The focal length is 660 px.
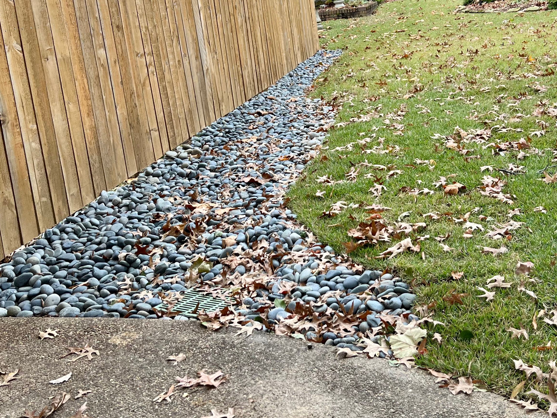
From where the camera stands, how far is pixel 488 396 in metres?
2.67

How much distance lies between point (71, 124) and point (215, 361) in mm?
2098

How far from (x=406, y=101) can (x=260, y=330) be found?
5035 mm

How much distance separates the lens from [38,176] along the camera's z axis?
161 inches

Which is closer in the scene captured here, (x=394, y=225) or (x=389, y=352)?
(x=389, y=352)

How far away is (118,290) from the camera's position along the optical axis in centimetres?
394

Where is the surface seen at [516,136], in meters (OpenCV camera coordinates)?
(2.12, -0.64, 5.77)

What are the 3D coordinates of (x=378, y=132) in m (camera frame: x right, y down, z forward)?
(1.01, -0.77, 6.58)

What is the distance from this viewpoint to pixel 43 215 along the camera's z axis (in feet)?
13.6

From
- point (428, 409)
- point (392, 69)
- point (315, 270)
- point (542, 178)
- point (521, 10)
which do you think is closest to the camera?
point (428, 409)

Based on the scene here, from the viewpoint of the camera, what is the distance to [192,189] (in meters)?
5.61

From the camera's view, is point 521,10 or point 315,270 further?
point 521,10

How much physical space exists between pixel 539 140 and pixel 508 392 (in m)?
3.46

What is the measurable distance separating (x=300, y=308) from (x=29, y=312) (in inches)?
57.6

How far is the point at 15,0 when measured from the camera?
12.9 ft

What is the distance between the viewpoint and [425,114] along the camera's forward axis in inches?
277

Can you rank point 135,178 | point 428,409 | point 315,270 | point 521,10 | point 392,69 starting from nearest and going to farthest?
point 428,409 < point 315,270 < point 135,178 < point 392,69 < point 521,10

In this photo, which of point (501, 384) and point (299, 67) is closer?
point (501, 384)

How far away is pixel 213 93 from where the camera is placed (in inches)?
272

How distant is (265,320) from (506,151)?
2.95m

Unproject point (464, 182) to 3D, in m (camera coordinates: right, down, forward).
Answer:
(1.39, -0.20, 4.89)

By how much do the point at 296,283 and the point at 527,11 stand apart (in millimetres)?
13192

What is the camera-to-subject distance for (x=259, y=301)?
12.1 feet
